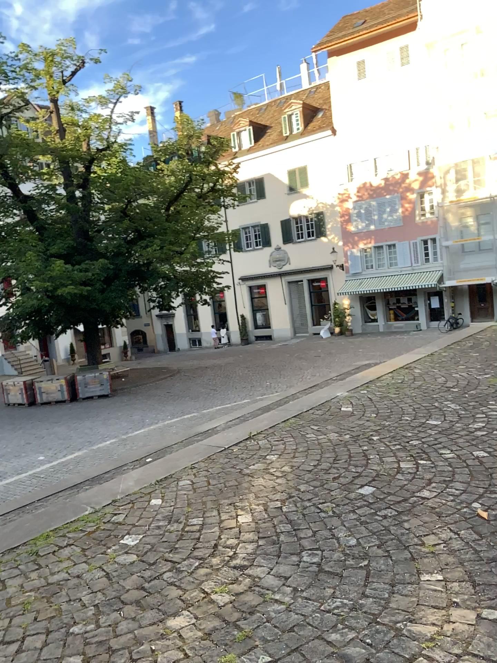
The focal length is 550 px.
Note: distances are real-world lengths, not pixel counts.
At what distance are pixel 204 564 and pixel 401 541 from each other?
37.7 inches

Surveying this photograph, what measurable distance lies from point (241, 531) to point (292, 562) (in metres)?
0.45

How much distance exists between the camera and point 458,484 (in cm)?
328

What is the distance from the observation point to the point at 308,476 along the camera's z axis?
12.1 ft

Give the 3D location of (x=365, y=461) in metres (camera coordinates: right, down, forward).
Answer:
(0.82, 0.95, 3.85)

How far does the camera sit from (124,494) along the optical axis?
144 inches

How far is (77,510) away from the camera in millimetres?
3424

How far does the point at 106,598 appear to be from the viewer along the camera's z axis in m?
2.45

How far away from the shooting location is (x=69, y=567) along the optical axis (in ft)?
9.04

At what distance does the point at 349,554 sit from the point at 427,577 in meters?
0.38

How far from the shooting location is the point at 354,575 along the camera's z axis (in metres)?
2.44

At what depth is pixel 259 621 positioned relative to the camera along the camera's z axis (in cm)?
220

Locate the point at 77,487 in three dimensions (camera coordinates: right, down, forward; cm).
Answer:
(-113, 109, 370)

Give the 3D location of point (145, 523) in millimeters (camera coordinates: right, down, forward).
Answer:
(-590, 1146, 3193)

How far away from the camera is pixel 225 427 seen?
4961 mm
